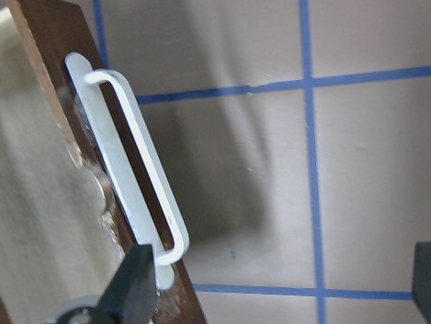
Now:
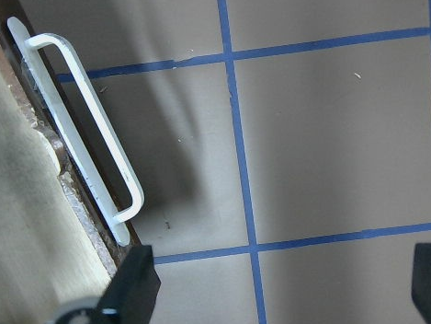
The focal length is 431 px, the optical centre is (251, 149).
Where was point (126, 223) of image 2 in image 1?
[172, 265]
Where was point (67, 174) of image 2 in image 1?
[108, 214]
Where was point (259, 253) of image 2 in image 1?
[327, 299]
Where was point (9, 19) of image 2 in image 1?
[69, 57]
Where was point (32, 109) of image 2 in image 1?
[78, 149]
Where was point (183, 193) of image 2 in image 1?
[249, 224]
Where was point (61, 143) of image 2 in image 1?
[108, 181]
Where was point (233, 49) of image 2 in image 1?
[314, 75]
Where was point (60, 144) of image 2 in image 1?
[107, 182]
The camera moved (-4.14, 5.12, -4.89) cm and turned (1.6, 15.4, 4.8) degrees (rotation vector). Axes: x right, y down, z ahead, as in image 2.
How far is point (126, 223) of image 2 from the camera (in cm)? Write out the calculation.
Same point in image 1: (172, 265)
Lens distortion: small
Without the rotation = (172, 265) rotated by (-1.6, -15.4, -4.8) degrees = (54, 301)
Parallax in y = 301 − 223 = 78 px
Pixels from centre = 301 − 149 = 152 px
Depth = (focal length × move down − pixels from centre × move ahead) ÷ parallax = (431 × 5.12 − 152 × (-4.89)) ÷ 78 = (2206.72 − (-743.28)) ÷ 78 = 2950 ÷ 78 = 37.8 cm
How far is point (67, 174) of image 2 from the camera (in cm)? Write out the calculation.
Same point in image 1: (108, 214)
Lens distortion: small
Without the rotation = (108, 214) rotated by (-1.6, -15.4, -4.8) degrees = (-30, 255)
Parallax in x = -30 − 67 = -97 px
Pixels from centre = -30 − 251 = -281 px
Depth = (focal length × move right − pixels from centre × move ahead) ÷ parallax = (431 × (-4.14) − (-281) × (-4.89)) ÷ (-97) = (-1784.34 − 1374.09) ÷ (-97) = -3158.43 ÷ (-97) = 32.6 cm
